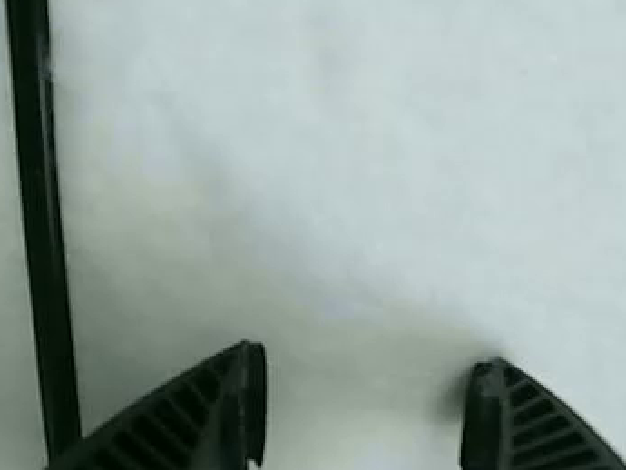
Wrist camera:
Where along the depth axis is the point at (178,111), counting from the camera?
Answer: 13.4 cm
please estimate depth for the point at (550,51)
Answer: 13.1 cm
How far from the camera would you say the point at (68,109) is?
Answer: 13.3 cm
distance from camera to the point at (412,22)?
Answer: 13.0 cm
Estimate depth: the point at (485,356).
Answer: 14.6 cm
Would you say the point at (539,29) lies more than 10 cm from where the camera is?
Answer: yes
